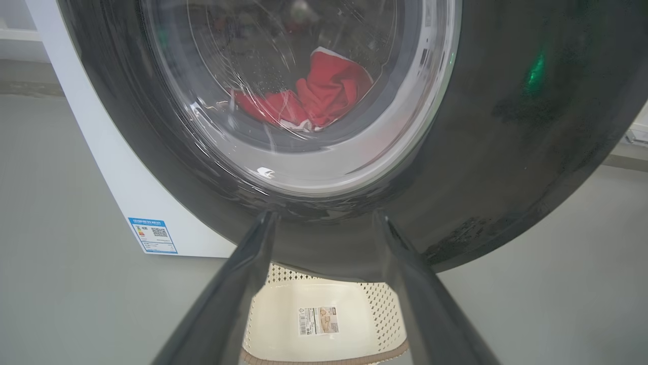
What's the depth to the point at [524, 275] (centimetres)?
~67.8 centimetres
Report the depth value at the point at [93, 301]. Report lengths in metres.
~0.422 metres
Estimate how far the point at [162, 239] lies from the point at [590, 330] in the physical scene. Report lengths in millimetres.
~1025 millimetres
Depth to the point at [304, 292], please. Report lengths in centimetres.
~51.5 centimetres
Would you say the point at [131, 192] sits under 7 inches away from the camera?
no
